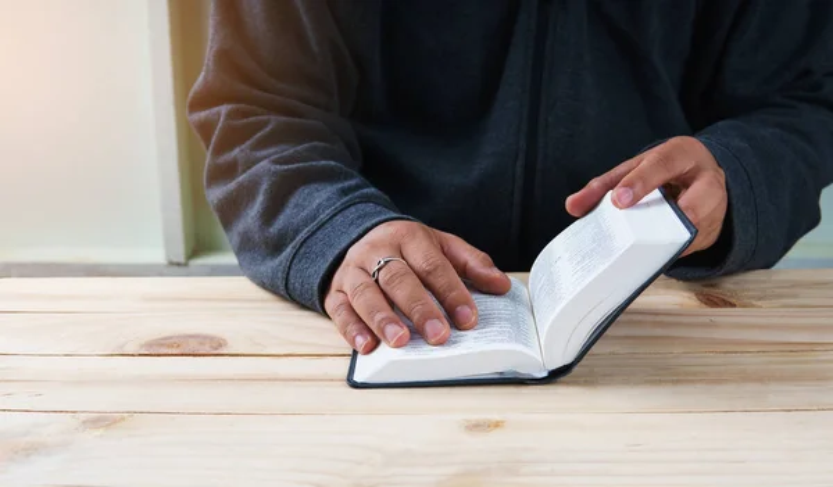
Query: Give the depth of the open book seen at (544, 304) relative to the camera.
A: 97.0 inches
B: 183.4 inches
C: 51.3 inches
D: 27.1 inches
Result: D
